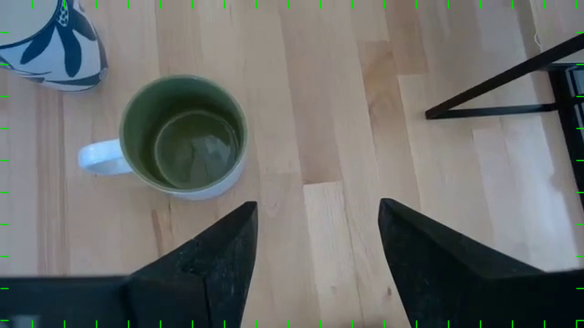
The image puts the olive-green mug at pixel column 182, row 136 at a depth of 0.31 m.
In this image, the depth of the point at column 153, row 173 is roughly 0.26 m.
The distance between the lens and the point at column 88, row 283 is 0.04 m.
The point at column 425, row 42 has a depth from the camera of 0.39 m.
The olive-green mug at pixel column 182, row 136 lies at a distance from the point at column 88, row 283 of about 0.29 m.
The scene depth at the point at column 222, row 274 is 0.07 m.
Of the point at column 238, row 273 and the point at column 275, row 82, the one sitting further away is the point at column 275, row 82.
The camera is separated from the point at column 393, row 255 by 0.09 m.
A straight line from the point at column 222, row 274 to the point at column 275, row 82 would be 0.30 m long.
